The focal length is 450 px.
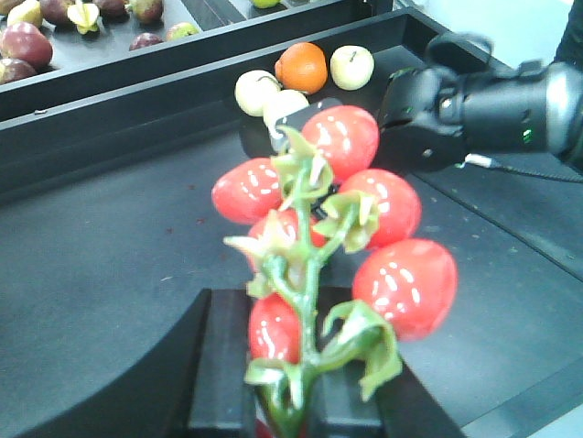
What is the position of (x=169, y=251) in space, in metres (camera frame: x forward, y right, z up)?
(0.642, -0.174, -0.046)

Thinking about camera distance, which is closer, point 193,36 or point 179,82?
point 179,82

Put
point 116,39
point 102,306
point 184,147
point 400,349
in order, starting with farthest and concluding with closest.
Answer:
point 116,39 > point 184,147 > point 102,306 > point 400,349

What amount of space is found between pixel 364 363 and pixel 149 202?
0.661m

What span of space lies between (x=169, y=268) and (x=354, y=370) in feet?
1.846

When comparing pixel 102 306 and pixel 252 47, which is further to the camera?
pixel 252 47

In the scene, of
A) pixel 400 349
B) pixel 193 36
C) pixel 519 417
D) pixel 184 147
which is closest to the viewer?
pixel 519 417

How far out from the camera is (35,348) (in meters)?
0.551

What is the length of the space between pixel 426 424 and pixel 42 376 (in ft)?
1.865

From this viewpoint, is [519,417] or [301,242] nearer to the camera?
[301,242]

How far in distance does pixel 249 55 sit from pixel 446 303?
2.710 feet

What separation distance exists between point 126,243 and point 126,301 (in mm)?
102

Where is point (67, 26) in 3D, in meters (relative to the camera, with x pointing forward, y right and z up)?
(1.089, -0.554, 0.476)

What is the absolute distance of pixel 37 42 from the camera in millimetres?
911

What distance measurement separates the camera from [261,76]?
31.24 inches

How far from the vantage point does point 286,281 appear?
0.102 m

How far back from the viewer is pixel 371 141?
166 millimetres

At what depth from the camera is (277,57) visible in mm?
864

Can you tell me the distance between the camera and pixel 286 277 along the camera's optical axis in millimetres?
103

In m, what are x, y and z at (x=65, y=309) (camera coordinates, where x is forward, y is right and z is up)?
(0.586, -0.293, -0.117)

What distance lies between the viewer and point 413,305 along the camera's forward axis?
0.337ft

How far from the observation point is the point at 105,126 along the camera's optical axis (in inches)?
31.64

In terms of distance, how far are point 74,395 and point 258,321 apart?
507 millimetres
